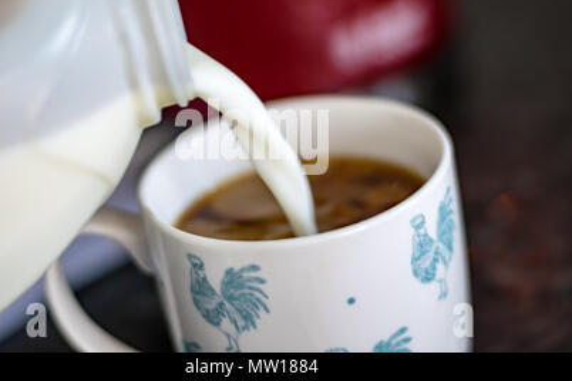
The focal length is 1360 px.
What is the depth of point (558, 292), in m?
0.417
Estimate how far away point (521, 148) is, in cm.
50.5
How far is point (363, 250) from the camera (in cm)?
35.2
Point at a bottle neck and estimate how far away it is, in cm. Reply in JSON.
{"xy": [150, 34], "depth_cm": 32.6}
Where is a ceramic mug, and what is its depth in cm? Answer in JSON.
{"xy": [308, 272], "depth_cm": 35.2}
